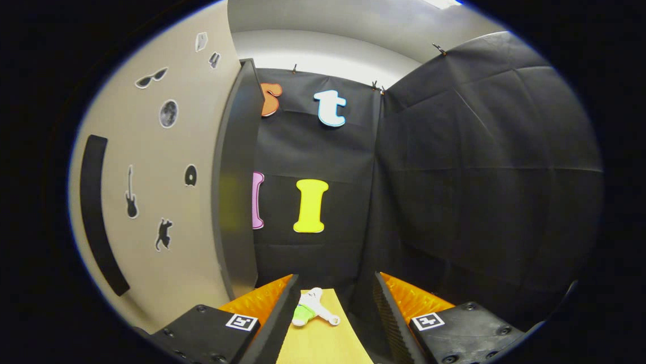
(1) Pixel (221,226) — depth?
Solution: About 35.6 centimeters.
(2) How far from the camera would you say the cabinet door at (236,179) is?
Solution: About 46.8 centimeters.
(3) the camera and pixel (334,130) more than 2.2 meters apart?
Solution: No.
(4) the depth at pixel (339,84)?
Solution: About 97.2 centimeters.
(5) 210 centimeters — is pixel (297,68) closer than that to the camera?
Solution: Yes.
